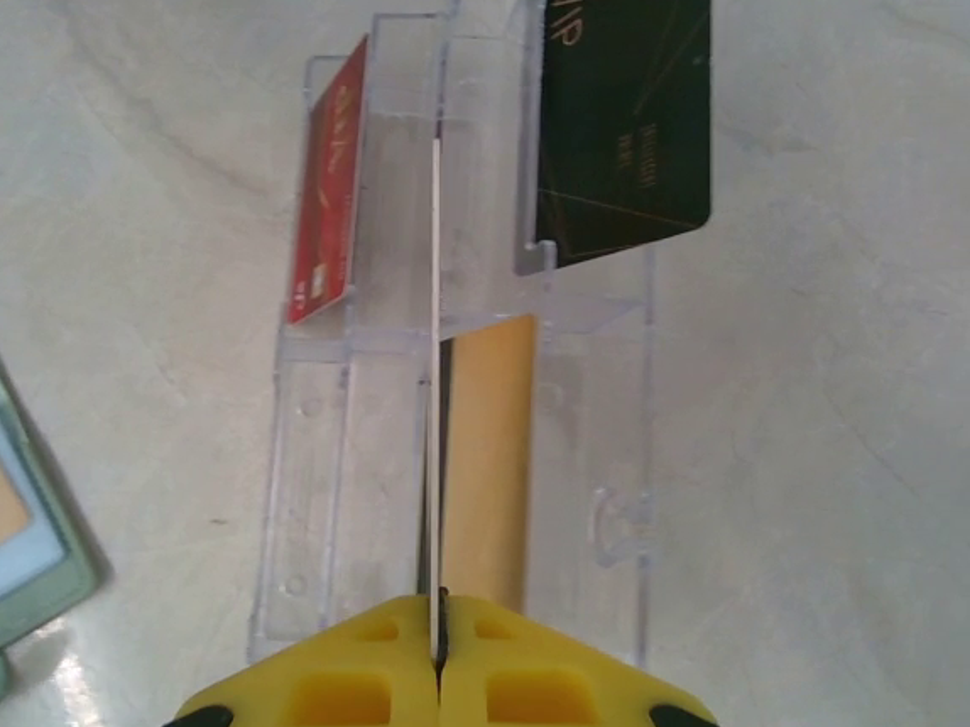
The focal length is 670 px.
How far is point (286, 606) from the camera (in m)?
0.227
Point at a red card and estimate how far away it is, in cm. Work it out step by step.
Location: (321, 256)
Endpoints: (316, 309), (344, 62)
Apparent size = √((344 − 316)² + (309 − 62)²) = 249 px
Actual size ≈ 8.4 cm
Distance from the camera = focal length × actual size ÷ apparent size = 670 × 8.4 ÷ 249 = 22.6 cm
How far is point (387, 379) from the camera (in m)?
0.238
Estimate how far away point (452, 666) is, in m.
0.070
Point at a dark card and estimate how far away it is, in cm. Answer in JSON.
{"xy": [626, 80], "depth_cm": 14.9}
